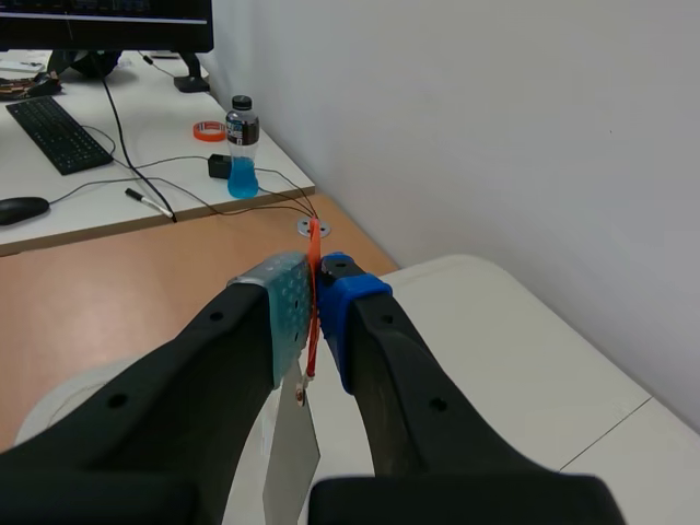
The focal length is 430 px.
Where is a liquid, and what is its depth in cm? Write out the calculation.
Pixel: (242, 181)
Endpoints: (243, 158), (243, 198)
Size in pixels = 198 - 158 = 40 px
Real size ~ 9.2 cm
Depth = focal length * real size / size in pixels = 430 * 9.2 / 40 = 98.9 cm
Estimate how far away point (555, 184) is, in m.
0.565
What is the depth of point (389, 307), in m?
0.096
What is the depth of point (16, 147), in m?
1.004
